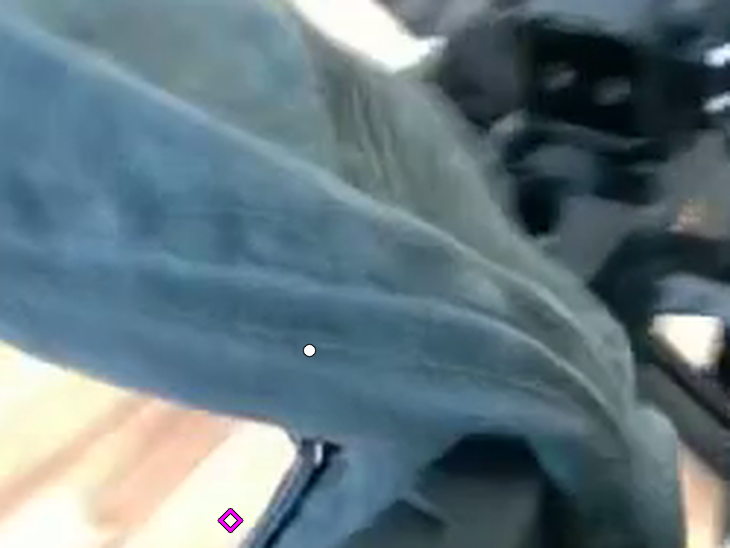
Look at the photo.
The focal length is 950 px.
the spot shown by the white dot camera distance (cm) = 9.5
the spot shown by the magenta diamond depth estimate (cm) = 52.9
